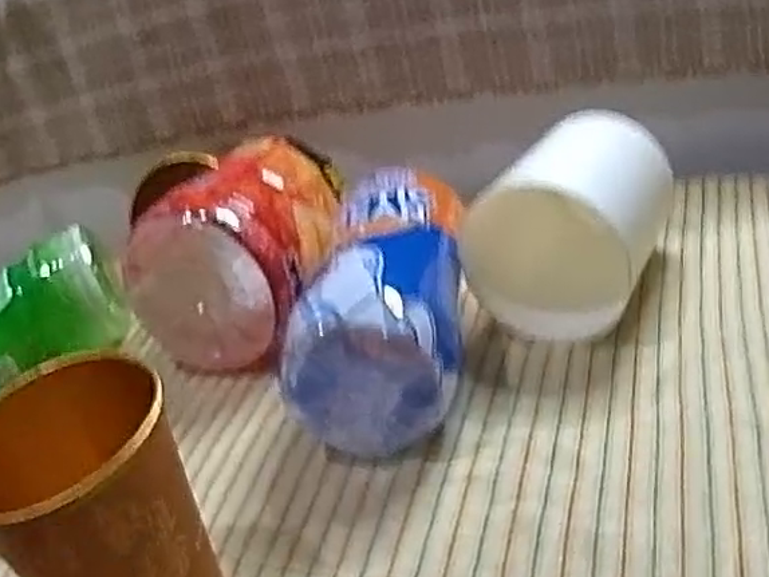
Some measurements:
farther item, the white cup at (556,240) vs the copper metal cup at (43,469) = The white cup.
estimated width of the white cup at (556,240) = 6.7 cm.
